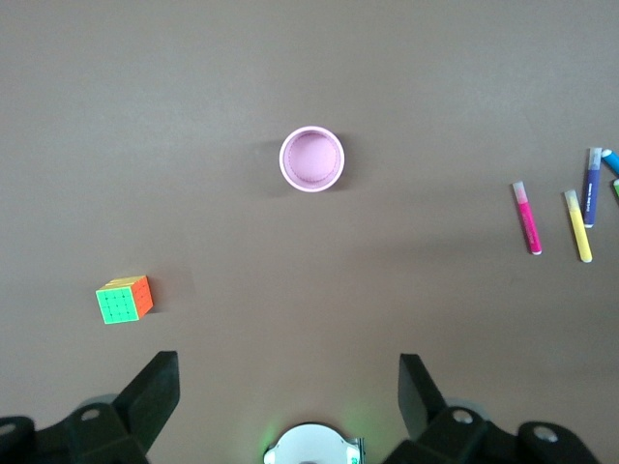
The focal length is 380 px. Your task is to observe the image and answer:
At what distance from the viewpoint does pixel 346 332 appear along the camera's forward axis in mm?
678

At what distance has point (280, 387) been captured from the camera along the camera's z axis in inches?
27.76

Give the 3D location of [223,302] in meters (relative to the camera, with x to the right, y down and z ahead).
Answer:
(-0.158, 0.118, 0.668)

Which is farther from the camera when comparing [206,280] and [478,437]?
[206,280]

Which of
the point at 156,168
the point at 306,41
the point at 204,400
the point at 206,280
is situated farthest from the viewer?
the point at 204,400

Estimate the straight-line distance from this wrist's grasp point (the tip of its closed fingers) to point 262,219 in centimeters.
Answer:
48.4

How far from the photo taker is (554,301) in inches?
26.03

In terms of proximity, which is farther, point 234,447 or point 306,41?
point 234,447

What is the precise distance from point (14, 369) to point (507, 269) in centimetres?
92.3

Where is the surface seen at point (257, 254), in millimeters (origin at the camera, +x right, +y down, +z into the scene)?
(-94, 32, 648)

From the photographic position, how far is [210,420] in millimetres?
723

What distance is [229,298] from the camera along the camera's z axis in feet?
2.188

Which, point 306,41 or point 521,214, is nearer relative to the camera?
point 306,41

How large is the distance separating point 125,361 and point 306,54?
2.065 feet

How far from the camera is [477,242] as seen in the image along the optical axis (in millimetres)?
639

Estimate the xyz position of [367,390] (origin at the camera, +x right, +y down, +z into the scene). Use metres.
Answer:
(0.103, 0.291, 0.705)

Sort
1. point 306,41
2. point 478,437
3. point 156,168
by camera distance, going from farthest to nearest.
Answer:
point 156,168
point 306,41
point 478,437

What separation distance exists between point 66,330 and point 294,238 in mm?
458

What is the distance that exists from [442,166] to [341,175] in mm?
165

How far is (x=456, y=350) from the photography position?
2.246 ft

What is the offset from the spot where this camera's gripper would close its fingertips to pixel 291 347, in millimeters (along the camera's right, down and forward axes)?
(-28, 142, 523)

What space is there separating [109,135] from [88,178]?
0.082m

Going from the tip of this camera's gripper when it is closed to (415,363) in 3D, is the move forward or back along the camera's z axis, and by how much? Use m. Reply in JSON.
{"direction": "back", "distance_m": 0.026}

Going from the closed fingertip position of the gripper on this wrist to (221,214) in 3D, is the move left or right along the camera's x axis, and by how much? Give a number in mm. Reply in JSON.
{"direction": "left", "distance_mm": 142}

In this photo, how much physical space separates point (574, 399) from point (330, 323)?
48.9 cm

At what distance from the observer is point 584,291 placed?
0.656 m

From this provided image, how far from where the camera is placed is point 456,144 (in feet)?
1.980
